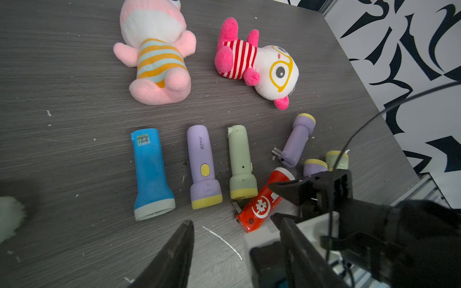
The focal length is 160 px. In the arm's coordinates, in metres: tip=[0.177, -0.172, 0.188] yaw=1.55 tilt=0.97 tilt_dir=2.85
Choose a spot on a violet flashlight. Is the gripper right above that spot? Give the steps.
Violet flashlight: pixel (205, 188)
Going straight down, the gripper lands at: (193, 224)
Offset right in the picture ≈ 0.005 m
Offset up in the picture ≈ 0.042 m
Picture right, in the arm's axes = (cos(yaw), sin(yaw)) = (cos(1.55), sin(1.55)) = (0.021, 1.000)
Picture up, in the arm's axes = (-sin(yaw), cos(yaw)) = (-1.000, 0.021)
Move = offset right × picture right + offset up × picture up = 0.005 × (0.021, 1.000) + 0.042 × (-1.000, 0.021) = (-0.042, 0.006) m
New position = tip + move = (0.177, -0.172) + (-0.042, 0.006) = (0.135, -0.166) m
Length of the move = √((-0.042)² + 0.006²) = 0.042 m
Lined up (within 0.02 m)? 0.042 ≥ 0.02, so no
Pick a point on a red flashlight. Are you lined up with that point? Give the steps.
Red flashlight: pixel (257, 210)
Going straight down, the gripper lands at: (193, 224)
Offset right in the picture ≈ 0.089 m
Offset up in the picture ≈ 0.018 m
Picture right, in the arm's axes = (cos(yaw), sin(yaw)) = (cos(1.55), sin(1.55)) = (0.021, 1.000)
Picture up, in the arm's axes = (-sin(yaw), cos(yaw)) = (-1.000, 0.021)
Move = offset right × picture right + offset up × picture up = 0.089 × (0.021, 1.000) + 0.018 × (-1.000, 0.021) = (-0.016, 0.089) m
New position = tip + move = (0.177, -0.172) + (-0.016, 0.089) = (0.161, -0.083) m
Length of the move = √((-0.016)² + 0.089²) = 0.090 m
Lined up (within 0.02 m)? 0.090 ≥ 0.02, so no
